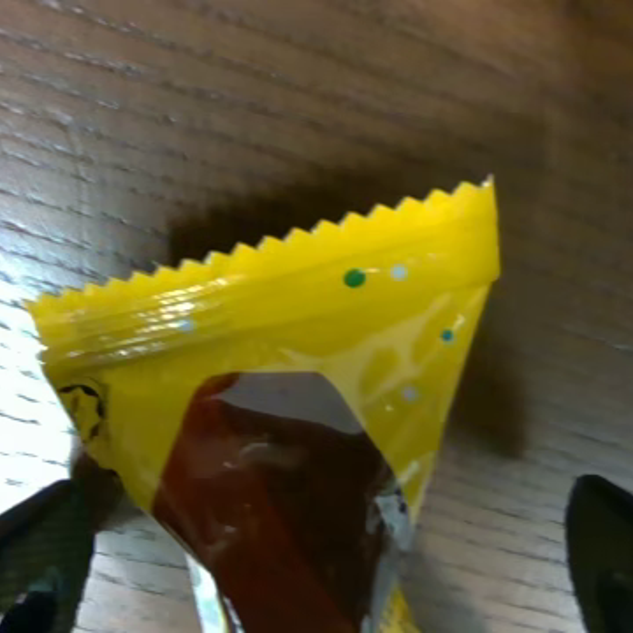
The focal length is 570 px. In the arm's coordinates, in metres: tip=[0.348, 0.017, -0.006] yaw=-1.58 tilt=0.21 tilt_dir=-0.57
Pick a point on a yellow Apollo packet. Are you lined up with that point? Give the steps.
Yellow Apollo packet: pixel (255, 368)
Going straight down, the gripper lands at: (317, 523)
Error right in the picture ≈ -0.009 m
Error up in the picture ≈ 0.035 m
Picture right, in the arm's axes = (cos(yaw), sin(yaw)) = (cos(-1.58), sin(-1.58)) = (-0.009, -1.000)
Picture up, in the arm's axes = (-sin(yaw), cos(yaw)) = (1.000, -0.009)
Move = error right × picture right + error up × picture up = -0.009 × (-0.009, -1.000) + 0.035 × (1.000, -0.009) = (0.035, 0.009) m
Goal = tip + move = (0.348, 0.017) + (0.035, 0.009) = (0.383, 0.026) m
Distance to move = √(0.035² + 0.009²) = 0.036 m
Lined up (within 0.02 m)? 0.036 ≥ 0.02, so no
